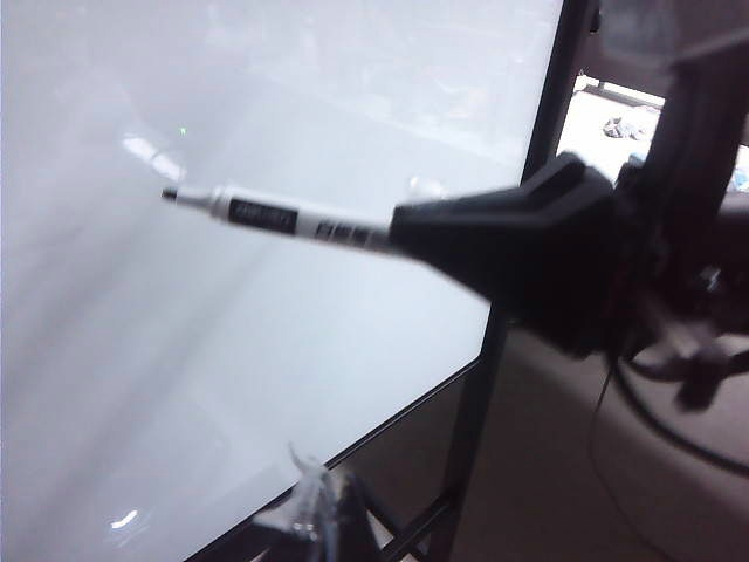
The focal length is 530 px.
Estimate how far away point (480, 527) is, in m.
1.298
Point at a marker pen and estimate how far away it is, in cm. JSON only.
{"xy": [248, 207], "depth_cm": 21.2}
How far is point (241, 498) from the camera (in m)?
0.503
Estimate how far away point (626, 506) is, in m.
1.355
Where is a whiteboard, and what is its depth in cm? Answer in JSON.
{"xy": [180, 344], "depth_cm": 36.9}
